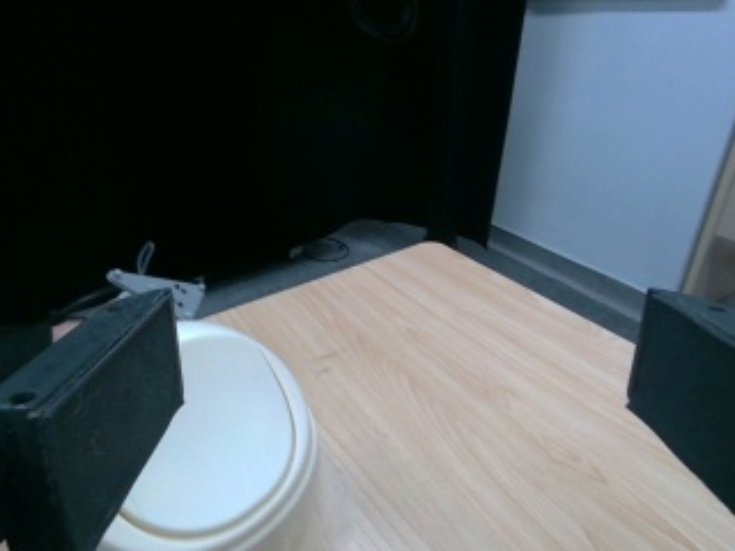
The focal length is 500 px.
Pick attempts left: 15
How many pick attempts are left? There are 15 pick attempts left.
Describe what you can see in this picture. Between two dark gripper fingers, a rounded white object with a lid sits on a light wood-grain table, with a black curtain or panel and a pale wall behind it.
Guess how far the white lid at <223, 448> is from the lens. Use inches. From the viewpoint of this photo, the white lid at <223, 448> is 9.1 inches away.
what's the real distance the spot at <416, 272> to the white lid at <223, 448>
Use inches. The actual distance between the spot at <416, 272> and the white lid at <223, 448> is close to 19.2 inches.
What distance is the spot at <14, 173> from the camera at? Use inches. The spot at <14, 173> appears at a camera distance of 42.3 inches.
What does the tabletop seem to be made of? It seems to be made of light wood or a wood-look laminate.
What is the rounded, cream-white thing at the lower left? It looks like a container or bin with a smooth lid.
